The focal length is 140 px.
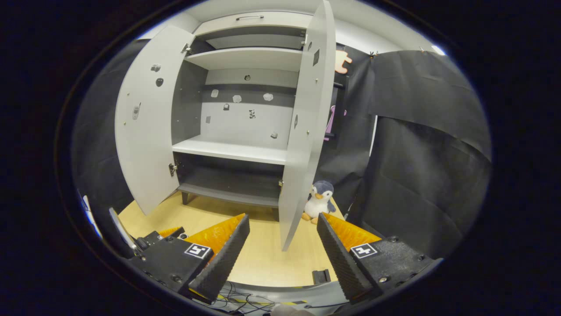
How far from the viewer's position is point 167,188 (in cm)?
41.2

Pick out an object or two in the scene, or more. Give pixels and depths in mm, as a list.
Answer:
- penguin plush [319,199]: 575 mm

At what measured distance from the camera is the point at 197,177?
629 millimetres

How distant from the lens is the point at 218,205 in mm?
618

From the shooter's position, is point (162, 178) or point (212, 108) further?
point (212, 108)

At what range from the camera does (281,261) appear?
0.36m

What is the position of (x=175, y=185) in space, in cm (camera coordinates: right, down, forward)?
(-46.4, 12.0, 47.4)

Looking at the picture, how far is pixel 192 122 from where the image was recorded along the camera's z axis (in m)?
0.56

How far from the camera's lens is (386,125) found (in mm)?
699

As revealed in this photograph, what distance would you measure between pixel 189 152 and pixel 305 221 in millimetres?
597

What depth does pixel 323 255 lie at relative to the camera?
1.292 feet

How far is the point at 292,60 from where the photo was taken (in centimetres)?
41.4

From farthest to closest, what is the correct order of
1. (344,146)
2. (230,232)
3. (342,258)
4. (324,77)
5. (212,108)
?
(344,146) → (212,108) → (324,77) → (230,232) → (342,258)

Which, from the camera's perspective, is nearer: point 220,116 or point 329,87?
point 329,87

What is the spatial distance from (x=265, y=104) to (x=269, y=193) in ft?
1.55

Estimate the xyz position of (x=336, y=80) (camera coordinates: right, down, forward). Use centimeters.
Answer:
(40.4, -66.3, 79.7)

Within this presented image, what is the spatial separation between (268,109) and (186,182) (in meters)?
0.56

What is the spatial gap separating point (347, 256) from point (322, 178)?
1065 mm
